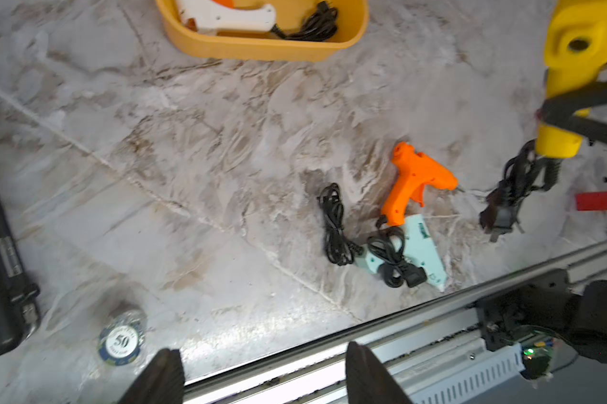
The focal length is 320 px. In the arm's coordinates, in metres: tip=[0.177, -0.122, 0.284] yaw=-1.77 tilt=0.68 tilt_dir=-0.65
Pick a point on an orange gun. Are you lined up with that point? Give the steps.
Orange gun: at (422, 172)
Spot straight below the gripper: (183, 263)
Error right in the image ≈ 0.312 m
Error up in the image ≈ 0.103 m
Image right, in the arm's axes = (cos(yaw), sin(yaw)) = (cos(-1.77), sin(-1.77)) = (-0.198, -0.980)
Image up, in the arm's axes = (-sin(yaw), cos(yaw)) = (0.980, -0.198)
Move = error right · image right + error up · image up = 0.312 · (-0.198, -0.980) + 0.103 · (0.980, -0.198) = (0.039, -0.326) m
Goal = tip + move = (0.177, -0.122) + (0.039, -0.326) = (0.216, -0.448) m
Length of the move = √(0.039² + (-0.326)²) = 0.328 m
Lined up (within 0.02 m)? 0.328 ≥ 0.02, so no
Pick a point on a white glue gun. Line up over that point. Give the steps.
White glue gun: at (206, 16)
Spot straight below the gripper: (183, 263)
Error right in the image ≈ 0.016 m
Error up in the image ≈ 0.255 m
Image right, in the arm's axes = (cos(yaw), sin(yaw)) = (cos(-1.77), sin(-1.77)) = (-0.198, -0.980)
Image up, in the arm's axes = (-sin(yaw), cos(yaw)) = (0.980, -0.198)
Move = error right · image right + error up · image up = 0.016 · (-0.198, -0.980) + 0.255 · (0.980, -0.198) = (0.247, -0.066) m
Goal = tip + move = (0.177, -0.122) + (0.247, -0.066) = (0.424, -0.188) m
Length of the move = √(0.247² + (-0.066)²) = 0.256 m
Lined up already (within 0.02 m)? 0.256 ≥ 0.02, so no
